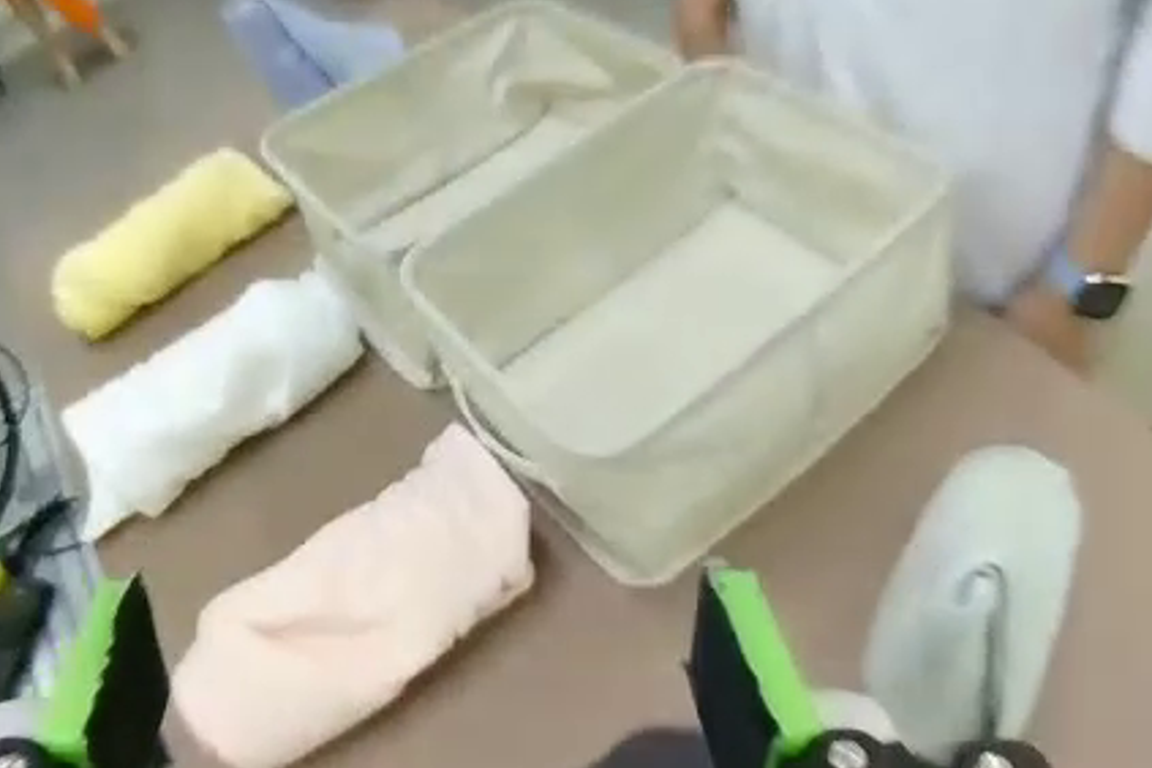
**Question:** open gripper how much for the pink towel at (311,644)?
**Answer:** Best guess: 9.9 cm.

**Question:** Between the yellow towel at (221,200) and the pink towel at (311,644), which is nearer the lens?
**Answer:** I'd say the pink towel.

